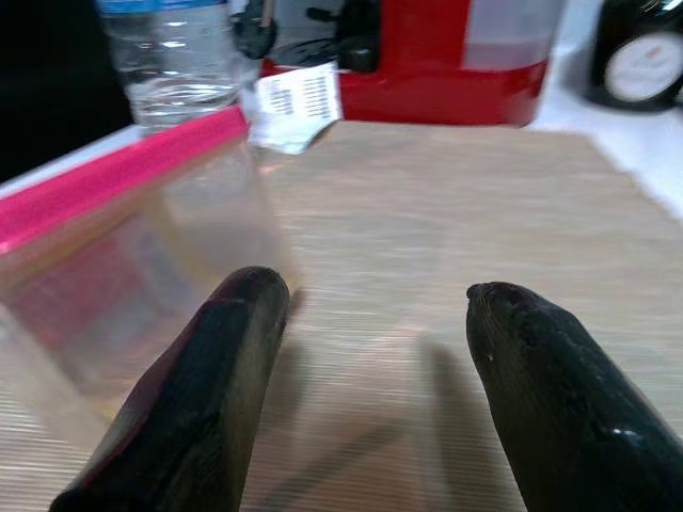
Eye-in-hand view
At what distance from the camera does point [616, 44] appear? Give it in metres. It's roughly 0.395 m from the lens.
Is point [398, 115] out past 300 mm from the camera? yes
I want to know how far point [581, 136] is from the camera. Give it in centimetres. 35.0 cm from the camera.
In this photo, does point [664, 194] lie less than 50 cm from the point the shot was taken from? yes
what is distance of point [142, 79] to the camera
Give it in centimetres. That's 21.9 cm.
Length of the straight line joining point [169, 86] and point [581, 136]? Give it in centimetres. Best guess: 31.2 cm.
